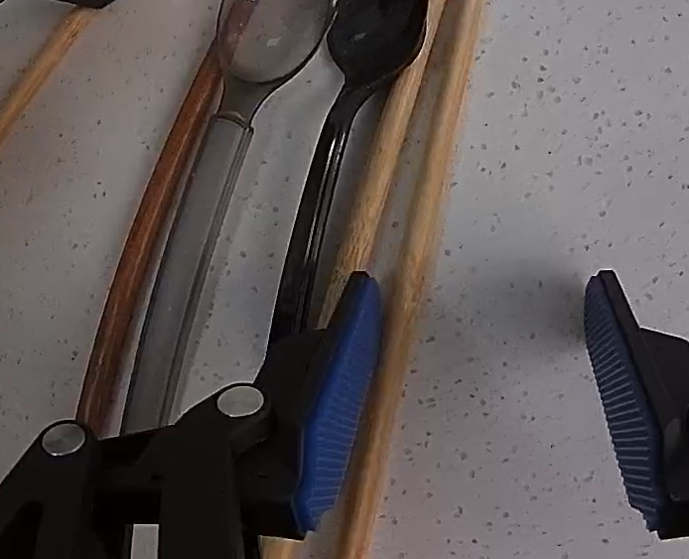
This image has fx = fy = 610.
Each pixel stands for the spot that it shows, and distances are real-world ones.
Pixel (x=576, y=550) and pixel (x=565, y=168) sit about 9 cm from each other.
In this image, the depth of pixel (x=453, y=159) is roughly 14 cm.
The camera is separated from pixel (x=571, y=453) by 12 cm.
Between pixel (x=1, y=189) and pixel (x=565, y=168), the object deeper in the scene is pixel (x=1, y=189).
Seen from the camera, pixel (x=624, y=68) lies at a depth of 13 cm.
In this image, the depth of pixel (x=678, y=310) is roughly 12 cm.
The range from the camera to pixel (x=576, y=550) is 12 cm.
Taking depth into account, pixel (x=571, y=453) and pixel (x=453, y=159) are 7 cm apart.
